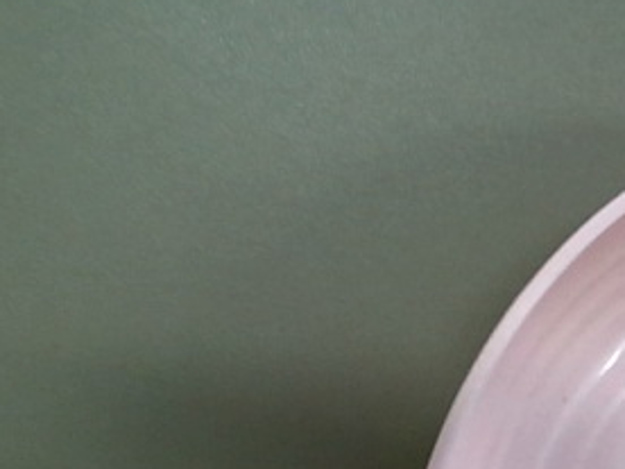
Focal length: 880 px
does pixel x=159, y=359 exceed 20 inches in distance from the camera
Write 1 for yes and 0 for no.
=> 0
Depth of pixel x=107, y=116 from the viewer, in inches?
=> 8.6
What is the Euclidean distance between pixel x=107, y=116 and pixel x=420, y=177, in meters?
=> 0.075
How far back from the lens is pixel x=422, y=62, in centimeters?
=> 21.4
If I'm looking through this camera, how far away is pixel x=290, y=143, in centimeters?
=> 21.7
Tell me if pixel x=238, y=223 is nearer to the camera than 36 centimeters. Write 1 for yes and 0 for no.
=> 1
